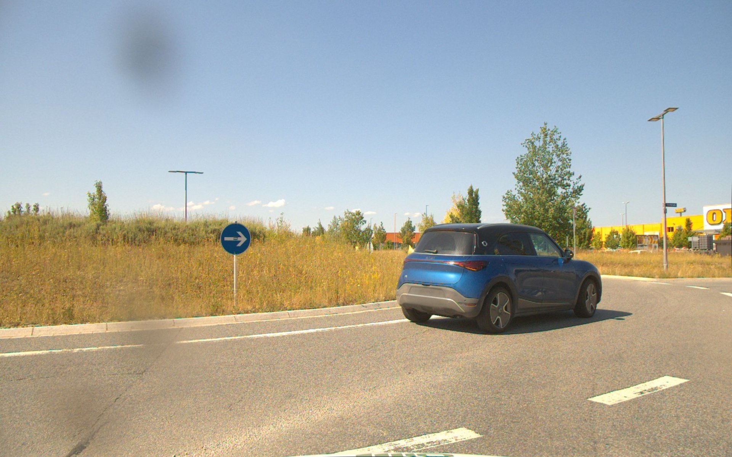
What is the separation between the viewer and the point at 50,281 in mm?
12536

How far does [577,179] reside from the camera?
5153 cm

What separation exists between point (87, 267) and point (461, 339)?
30.4ft

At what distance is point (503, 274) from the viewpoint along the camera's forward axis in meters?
9.38

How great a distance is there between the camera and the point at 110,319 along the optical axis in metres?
10.1

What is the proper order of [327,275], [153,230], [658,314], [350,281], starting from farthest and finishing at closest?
[153,230] > [327,275] > [350,281] > [658,314]

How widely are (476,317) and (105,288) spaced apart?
282 inches

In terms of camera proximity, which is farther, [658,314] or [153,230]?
[153,230]

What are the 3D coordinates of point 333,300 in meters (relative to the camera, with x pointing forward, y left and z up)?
(12.52, 0.79, -1.46)

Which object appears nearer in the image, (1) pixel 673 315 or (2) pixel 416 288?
(2) pixel 416 288

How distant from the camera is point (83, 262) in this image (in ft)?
46.8

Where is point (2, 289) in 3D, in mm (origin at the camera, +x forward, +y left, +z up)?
(11929, 7154, -1189)

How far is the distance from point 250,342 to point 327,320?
2.23m

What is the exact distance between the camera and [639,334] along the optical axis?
9.01 meters

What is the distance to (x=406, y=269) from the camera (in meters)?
9.49

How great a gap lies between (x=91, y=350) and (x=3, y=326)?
2.57 m

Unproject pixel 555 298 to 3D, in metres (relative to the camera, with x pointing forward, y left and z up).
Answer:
(10.31, -3.08, -1.18)

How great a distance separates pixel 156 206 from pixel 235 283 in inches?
497

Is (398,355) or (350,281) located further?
(350,281)

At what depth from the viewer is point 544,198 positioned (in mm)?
49510

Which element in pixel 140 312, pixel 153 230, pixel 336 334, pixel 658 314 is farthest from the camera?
pixel 153 230

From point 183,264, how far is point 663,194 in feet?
71.7

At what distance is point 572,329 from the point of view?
375 inches
